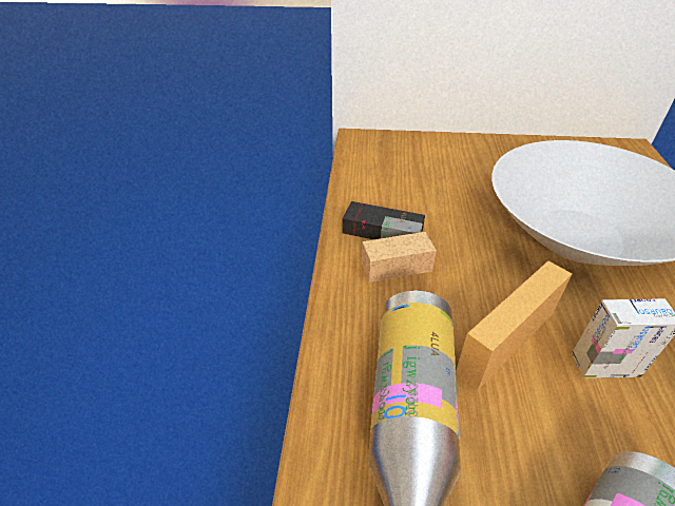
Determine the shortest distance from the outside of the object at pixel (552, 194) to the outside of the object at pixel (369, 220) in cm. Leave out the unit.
8.8

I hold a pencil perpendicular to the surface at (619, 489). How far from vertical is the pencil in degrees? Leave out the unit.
43

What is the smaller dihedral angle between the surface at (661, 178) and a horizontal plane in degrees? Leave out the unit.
51

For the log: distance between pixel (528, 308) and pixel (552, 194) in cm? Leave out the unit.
26.7

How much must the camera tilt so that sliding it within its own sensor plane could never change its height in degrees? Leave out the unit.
48

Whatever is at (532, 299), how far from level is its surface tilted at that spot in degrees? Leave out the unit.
0

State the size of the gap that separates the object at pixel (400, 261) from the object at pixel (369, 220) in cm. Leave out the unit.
0.8

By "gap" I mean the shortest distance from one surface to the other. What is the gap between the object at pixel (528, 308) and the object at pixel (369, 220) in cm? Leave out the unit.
14.0

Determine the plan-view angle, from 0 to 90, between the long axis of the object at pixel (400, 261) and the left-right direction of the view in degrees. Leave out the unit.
13

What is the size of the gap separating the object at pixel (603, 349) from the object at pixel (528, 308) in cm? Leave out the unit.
3.8

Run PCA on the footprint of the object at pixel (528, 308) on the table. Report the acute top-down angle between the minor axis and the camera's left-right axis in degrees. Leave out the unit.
48

